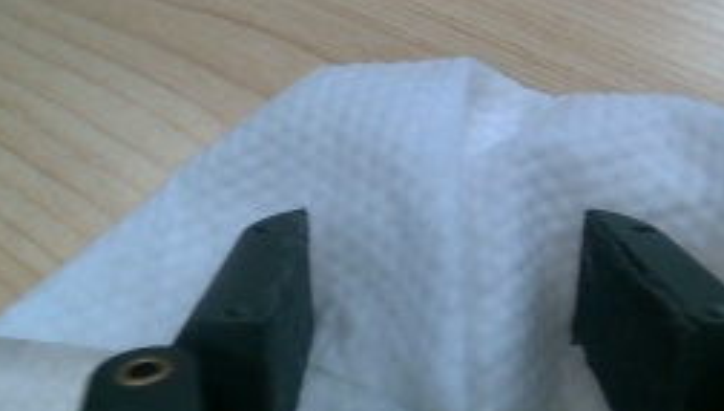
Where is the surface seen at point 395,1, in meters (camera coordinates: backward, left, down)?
(-0.147, -0.008, -0.047)

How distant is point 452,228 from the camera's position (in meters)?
0.106

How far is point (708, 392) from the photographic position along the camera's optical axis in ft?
0.211

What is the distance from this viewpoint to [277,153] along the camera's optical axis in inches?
4.14

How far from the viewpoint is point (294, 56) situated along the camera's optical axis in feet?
0.461

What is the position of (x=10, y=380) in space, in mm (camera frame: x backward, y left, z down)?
(-110, 61, 30)

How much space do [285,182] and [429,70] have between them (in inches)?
1.31

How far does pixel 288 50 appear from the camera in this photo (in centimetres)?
14.1

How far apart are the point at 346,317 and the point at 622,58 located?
8.7cm

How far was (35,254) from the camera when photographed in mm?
121

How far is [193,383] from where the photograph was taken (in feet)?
0.203

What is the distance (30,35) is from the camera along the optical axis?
0.485ft

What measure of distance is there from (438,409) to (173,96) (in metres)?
0.088

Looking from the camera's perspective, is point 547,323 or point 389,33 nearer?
point 547,323

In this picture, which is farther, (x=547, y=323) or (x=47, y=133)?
(x=47, y=133)

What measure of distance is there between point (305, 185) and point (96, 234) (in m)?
0.047

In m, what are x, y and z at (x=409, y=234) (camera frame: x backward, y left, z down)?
(-0.096, -0.007, 0.004)

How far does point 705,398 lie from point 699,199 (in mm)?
39

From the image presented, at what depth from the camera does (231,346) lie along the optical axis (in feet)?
0.221
